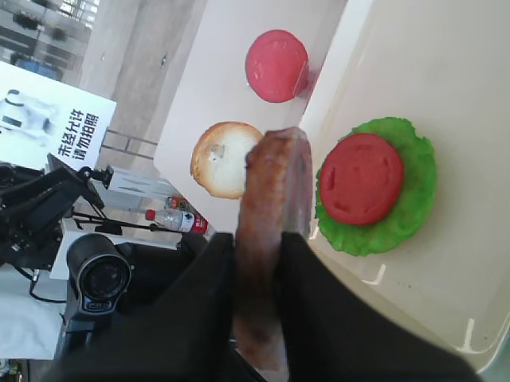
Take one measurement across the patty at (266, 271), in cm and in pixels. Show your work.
Real size ≈ 7.5 cm
Opposite edges: (253, 365), (287, 128)
Apparent size = √((287 − 253)² + (365 − 128)²) = 239 px
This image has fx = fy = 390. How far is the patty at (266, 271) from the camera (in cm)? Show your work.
Distance from the camera = focal length × real size / apparent size = 390 × 7.5 / 239 = 12.2 cm
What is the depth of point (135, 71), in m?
4.490
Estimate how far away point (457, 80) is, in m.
0.311
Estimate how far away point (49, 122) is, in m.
2.696
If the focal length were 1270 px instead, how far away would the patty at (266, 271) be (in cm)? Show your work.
Distance from the camera = focal length × real size / apparent size = 1270 × 7.5 / 239 = 39.9 cm
